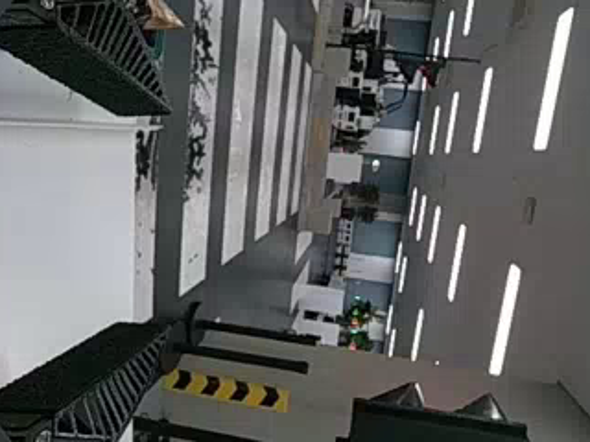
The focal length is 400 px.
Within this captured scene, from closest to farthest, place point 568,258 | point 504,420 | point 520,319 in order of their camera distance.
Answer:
1. point 504,420
2. point 568,258
3. point 520,319

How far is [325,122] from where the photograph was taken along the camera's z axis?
7.537 m

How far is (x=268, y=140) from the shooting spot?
13.903 ft

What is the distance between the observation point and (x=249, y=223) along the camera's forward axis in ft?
13.063

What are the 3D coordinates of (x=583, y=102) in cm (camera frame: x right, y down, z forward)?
(229.7, -94.8, 304.6)

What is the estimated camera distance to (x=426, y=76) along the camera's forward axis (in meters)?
6.043

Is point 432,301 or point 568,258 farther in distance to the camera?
point 432,301

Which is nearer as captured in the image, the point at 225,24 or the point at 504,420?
the point at 504,420

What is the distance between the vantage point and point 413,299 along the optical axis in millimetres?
9835

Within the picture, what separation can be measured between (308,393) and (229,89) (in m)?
2.212

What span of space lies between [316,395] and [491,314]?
2.859 meters

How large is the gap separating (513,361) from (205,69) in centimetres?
368.8

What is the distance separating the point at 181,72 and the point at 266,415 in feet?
6.828

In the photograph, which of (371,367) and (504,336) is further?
(504,336)

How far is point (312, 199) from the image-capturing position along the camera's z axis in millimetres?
7292

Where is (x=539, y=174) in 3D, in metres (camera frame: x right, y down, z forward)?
(2.334, -0.449, 3.691)

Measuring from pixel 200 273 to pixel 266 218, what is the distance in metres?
1.775

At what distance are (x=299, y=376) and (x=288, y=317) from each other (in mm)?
4609

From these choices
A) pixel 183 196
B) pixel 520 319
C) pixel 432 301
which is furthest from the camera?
pixel 432 301

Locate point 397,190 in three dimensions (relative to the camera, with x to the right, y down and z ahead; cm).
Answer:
(353.7, -104.8, 1364.9)

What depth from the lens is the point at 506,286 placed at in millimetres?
4144

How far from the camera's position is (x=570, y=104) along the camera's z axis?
3242 mm

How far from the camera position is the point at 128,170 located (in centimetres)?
62.5
